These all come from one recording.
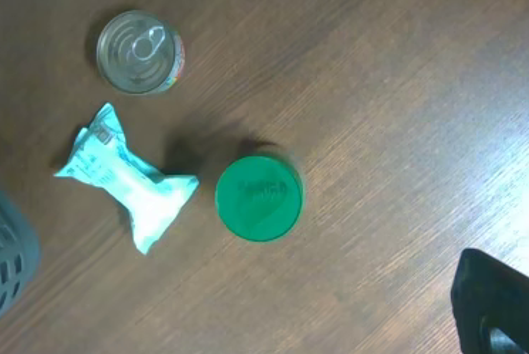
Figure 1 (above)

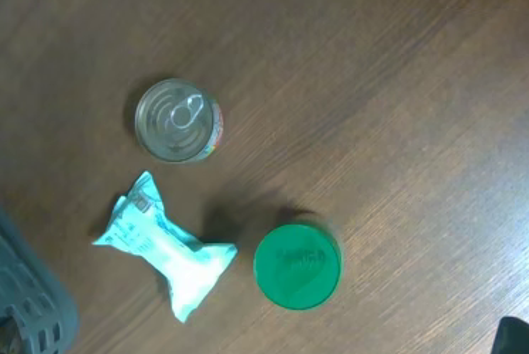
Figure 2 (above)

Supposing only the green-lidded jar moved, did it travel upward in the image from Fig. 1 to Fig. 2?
No
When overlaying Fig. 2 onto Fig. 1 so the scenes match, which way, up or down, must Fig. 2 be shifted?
Up
